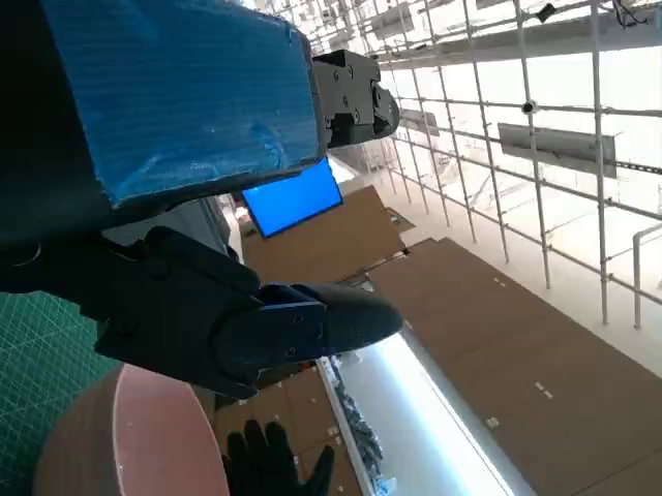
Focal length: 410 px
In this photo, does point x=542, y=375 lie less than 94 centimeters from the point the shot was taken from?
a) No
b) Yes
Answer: a
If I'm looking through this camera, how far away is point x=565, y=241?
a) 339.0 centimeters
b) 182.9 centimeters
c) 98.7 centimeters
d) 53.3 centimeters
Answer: a
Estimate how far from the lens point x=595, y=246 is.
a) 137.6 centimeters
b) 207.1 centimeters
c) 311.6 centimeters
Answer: c
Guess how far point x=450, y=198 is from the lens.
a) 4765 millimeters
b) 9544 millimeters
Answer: a
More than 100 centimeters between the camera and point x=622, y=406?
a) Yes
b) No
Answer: a
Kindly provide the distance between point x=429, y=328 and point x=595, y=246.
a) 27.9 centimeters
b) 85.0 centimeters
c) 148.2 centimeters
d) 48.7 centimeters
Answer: c
